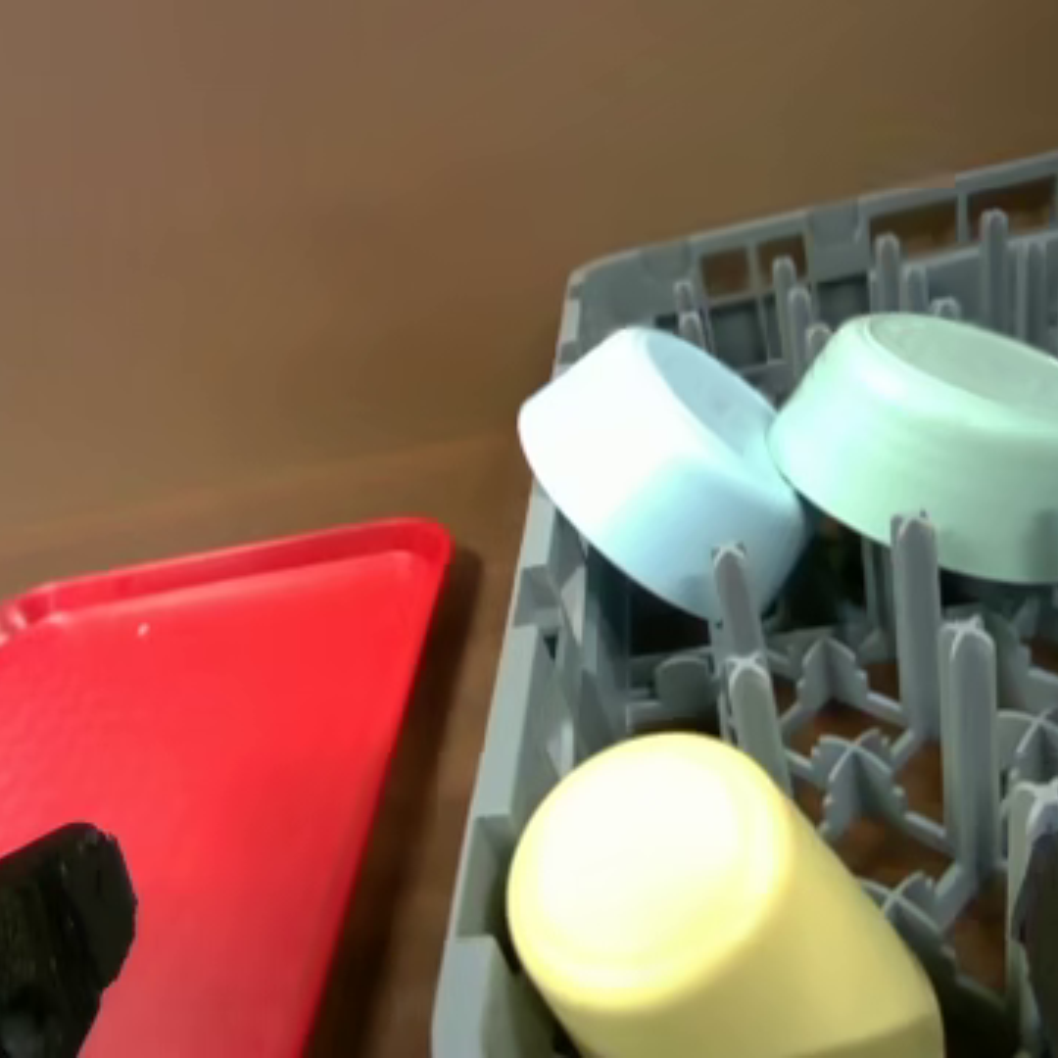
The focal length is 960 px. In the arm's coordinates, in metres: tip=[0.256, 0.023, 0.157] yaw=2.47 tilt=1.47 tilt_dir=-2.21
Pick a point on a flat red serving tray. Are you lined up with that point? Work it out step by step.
Flat red serving tray: at (80, 768)
Spot straight below the gripper: below the picture
Gap right in the picture ≈ -0.270 m
Gap up in the picture ≈ 0.244 m
Picture right, in the arm's axes = (cos(yaw), sin(yaw)) = (cos(2.47), sin(2.47)) = (-0.783, 0.622)
Picture up, in the arm's axes = (-sin(yaw), cos(yaw)) = (-0.622, -0.783)
Move = gap right × picture right + gap up × picture up = -0.270 × (-0.783, 0.622) + 0.244 × (-0.622, -0.783) = (0.060, -0.359) m
Target = tip + move = (0.256, 0.023) + (0.060, -0.359) = (0.316, -0.336) m
Distance to move = √(0.060² + (-0.359)²) = 0.364 m
Lined up (within 0.02 m)? 0.364 ≥ 0.02, so no
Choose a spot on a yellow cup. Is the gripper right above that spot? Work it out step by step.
Yellow cup: at (712, 900)
Spot straight below the gripper: below the picture
Gap right in the picture ≈ 0.009 m
Gap up in the picture ≈ 0.043 m
Picture right, in the arm's axes = (cos(yaw), sin(yaw)) = (cos(2.47), sin(2.47)) = (-0.783, 0.622)
Picture up, in the arm's axes = (-sin(yaw), cos(yaw)) = (-0.622, -0.783)
Move = gap right × picture right + gap up × picture up = 0.009 × (-0.783, 0.622) + 0.043 × (-0.622, -0.783) = (-0.034, -0.028) m
Target = tip + move = (0.256, 0.023) + (-0.034, -0.028) = (0.222, -0.005) m
Distance to move = √((-0.034)² + (-0.028)²) = 0.044 m
Lined up (within 0.02 m)? 0.044 ≥ 0.02, so no
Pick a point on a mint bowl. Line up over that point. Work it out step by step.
Mint bowl: at (950, 442)
Spot straight below the gripper: below the picture
Gap right in the picture ≈ 0.097 m
Gap up in the picture ≈ 0.192 m
Picture right, in the arm's axes = (cos(yaw), sin(yaw)) = (cos(2.47), sin(2.47)) = (-0.783, 0.622)
Picture up, in the arm's axes = (-sin(yaw), cos(yaw)) = (-0.622, -0.783)
Move = gap right × picture right + gap up × picture up = 0.097 × (-0.783, 0.622) + 0.192 × (-0.622, -0.783) = (-0.195, -0.090) m
Target = tip + move = (0.256, 0.023) + (-0.195, -0.090) = (0.061, -0.067) m
Distance to move = √((-0.195)² + (-0.090)²) = 0.215 m
Lined up before the move (within 0.02 m)? 0.215 ≥ 0.02, so no
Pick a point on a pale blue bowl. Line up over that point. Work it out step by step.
Pale blue bowl: at (650, 468)
Spot straight below the gripper: below the picture
Gap right in the picture ≈ 0.008 m
Gap up in the picture ≈ 0.205 m
Picture right, in the arm's axes = (cos(yaw), sin(yaw)) = (cos(2.47), sin(2.47)) = (-0.783, 0.622)
Picture up, in the arm's axes = (-sin(yaw), cos(yaw)) = (-0.622, -0.783)
Move = gap right × picture right + gap up × picture up = 0.008 × (-0.783, 0.622) + 0.205 × (-0.622, -0.783) = (-0.134, -0.156) m
Target = tip + move = (0.256, 0.023) + (-0.134, -0.156) = (0.122, -0.133) m
Distance to move = √((-0.134)² + (-0.156)²) = 0.206 m
Lined up before the move (within 0.02 m)? 0.206 ≥ 0.02, so no
